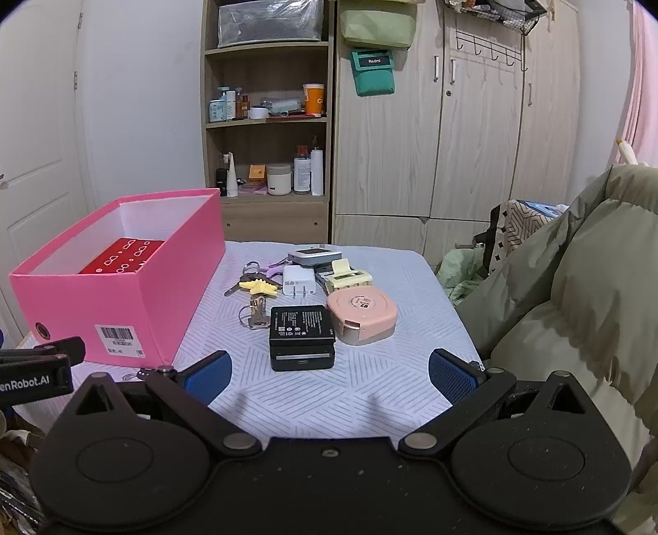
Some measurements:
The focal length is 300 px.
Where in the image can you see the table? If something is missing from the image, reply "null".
(370, 395)

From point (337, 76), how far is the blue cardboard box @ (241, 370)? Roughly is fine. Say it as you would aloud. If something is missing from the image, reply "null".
null

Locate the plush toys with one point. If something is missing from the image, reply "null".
null

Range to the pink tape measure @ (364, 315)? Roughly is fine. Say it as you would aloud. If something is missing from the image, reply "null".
Thirty-two centimetres

